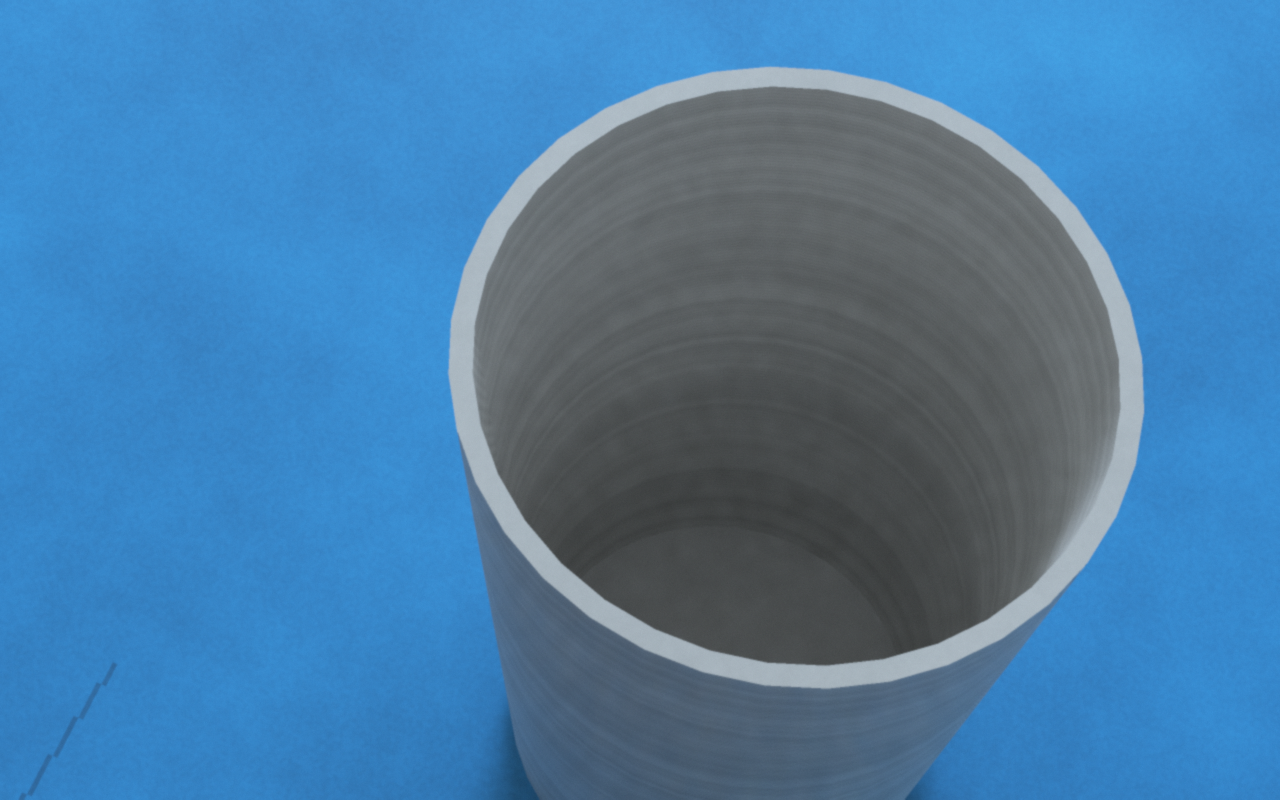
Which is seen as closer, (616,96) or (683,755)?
(683,755)

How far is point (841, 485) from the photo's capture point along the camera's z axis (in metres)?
0.61

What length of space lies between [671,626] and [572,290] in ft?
0.26

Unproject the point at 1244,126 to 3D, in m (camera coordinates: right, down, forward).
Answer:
(0.098, -0.044, 0.672)

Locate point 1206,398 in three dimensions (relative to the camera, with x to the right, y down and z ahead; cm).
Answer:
(8.9, 0.0, 64.8)

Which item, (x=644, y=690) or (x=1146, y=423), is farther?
(x=1146, y=423)

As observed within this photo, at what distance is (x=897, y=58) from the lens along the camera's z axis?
0.67m

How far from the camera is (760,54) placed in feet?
2.20

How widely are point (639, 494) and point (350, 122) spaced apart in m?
0.09

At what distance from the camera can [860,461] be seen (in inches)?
23.71

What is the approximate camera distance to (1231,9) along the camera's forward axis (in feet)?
2.24

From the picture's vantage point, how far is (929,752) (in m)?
0.56

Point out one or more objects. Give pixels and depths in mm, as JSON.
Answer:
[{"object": "cup", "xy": [780, 434], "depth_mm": 605}]

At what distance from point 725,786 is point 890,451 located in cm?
7.1

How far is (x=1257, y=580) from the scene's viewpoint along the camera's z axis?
0.64m

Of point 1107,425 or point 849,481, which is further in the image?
point 849,481

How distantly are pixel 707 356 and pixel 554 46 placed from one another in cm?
9.7

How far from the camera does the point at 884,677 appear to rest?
1.646 ft
